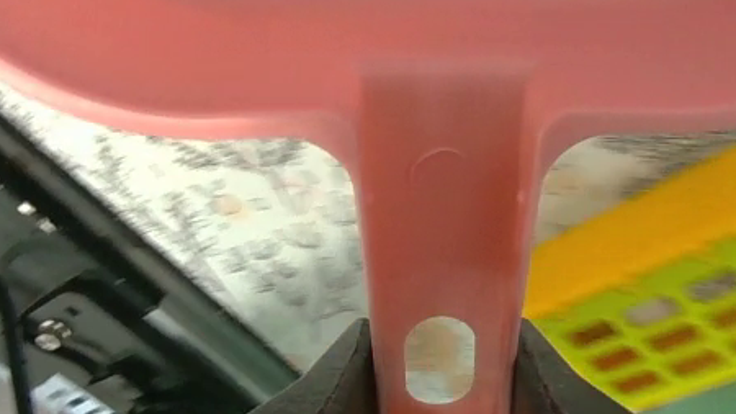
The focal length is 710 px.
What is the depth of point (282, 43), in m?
0.10
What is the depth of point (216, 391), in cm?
34.7
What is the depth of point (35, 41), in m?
0.09
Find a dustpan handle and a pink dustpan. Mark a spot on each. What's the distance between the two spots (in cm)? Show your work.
Dustpan handle: pixel (447, 159), depth ≈ 9.6 cm
Pink dustpan: pixel (278, 12), depth ≈ 10.0 cm
Difference across the image ≈ 3.2 cm
Depth difference = 10.0 - 9.6 = 0.4 cm
Distance = √(difference across the image² + depth difference²) = √(3.2² + 0.4²) = 3.2 cm
